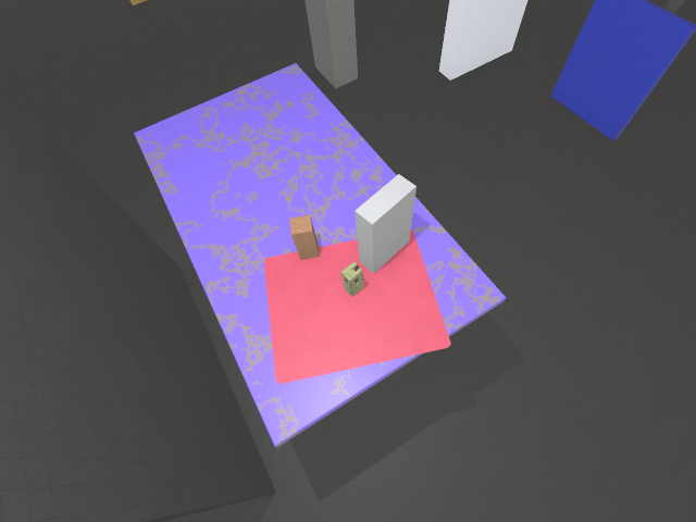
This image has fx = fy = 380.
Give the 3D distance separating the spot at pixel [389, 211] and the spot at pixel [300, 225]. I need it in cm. 21.7
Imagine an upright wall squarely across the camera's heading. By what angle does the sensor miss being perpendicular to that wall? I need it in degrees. 29
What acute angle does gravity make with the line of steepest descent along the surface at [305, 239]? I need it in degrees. 0
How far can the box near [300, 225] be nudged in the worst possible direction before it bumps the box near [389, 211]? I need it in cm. 10.1
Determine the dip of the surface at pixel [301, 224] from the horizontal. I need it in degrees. 0
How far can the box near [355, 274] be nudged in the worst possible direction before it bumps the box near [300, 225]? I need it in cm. 10.8
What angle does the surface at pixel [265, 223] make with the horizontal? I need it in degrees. 0
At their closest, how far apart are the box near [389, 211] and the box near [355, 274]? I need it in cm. 3.8
